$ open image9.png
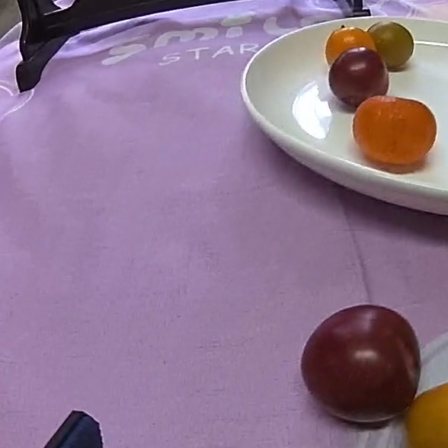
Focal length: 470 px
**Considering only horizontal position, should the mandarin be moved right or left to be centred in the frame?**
left

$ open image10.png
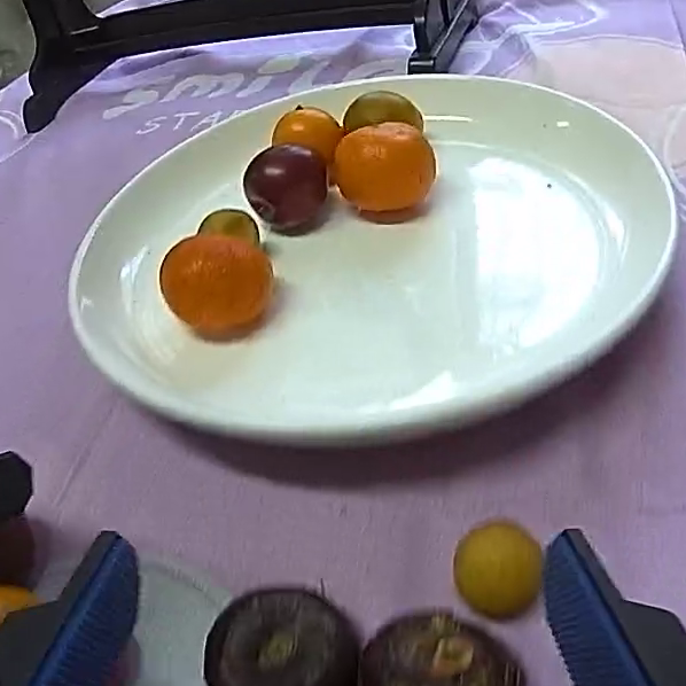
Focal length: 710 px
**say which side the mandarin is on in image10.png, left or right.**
left

